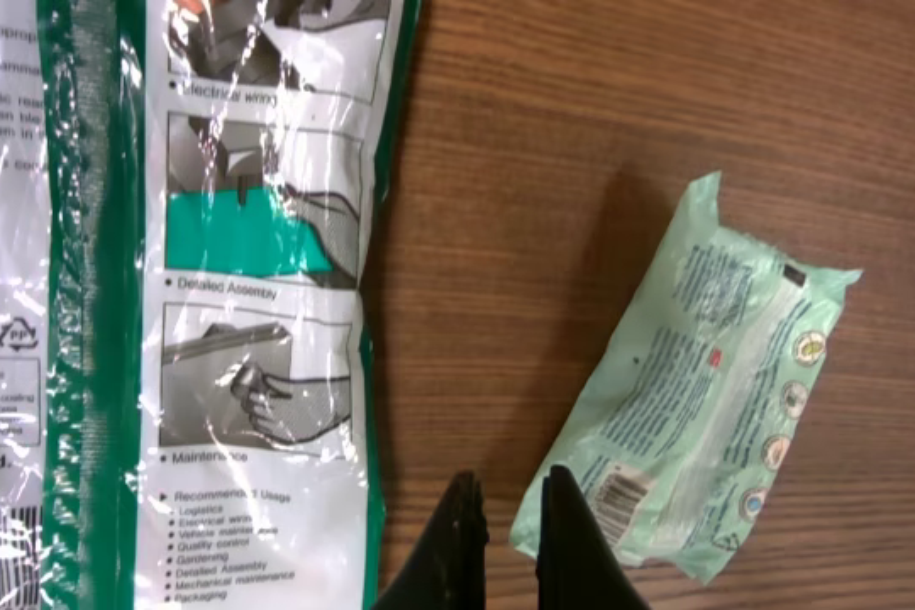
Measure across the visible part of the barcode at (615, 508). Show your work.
Physical span ≈ 1.4 cm
Edges: (594, 497), (632, 517)
Apparent span = √((632 - 594)² + (517 - 497)²) = 43 px
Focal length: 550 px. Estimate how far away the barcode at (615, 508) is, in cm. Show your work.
Distance from the camera = focal length · physical span / apparent span = 550 · 1.4 / 43 = 17.9 cm
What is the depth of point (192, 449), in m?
0.15
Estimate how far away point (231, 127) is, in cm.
13.4
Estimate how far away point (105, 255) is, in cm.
13.4
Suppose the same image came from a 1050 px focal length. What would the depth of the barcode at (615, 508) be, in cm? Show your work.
Distance from the camera = focal length · physical span / apparent span = 1050 · 1.4 / 43 = 34.2 cm
